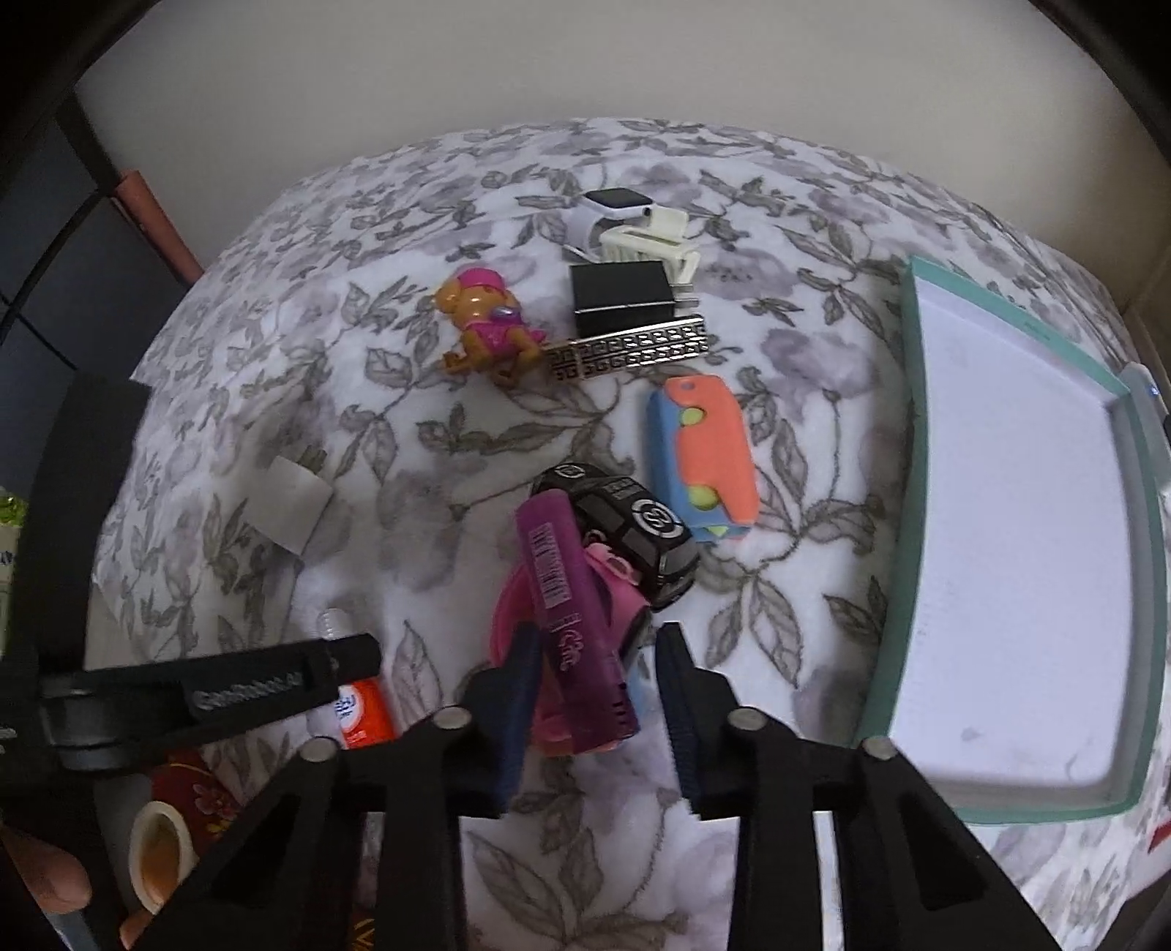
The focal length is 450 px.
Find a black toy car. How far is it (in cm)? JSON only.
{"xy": [634, 531], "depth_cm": 15.2}
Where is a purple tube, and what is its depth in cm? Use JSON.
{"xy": [575, 622], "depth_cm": 12.2}
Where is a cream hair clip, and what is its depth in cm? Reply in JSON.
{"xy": [648, 238], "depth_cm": 22.3}
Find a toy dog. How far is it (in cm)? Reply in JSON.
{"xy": [487, 322], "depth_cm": 21.7}
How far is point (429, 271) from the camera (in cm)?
28.2
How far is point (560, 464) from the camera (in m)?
0.188
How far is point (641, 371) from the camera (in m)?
0.217
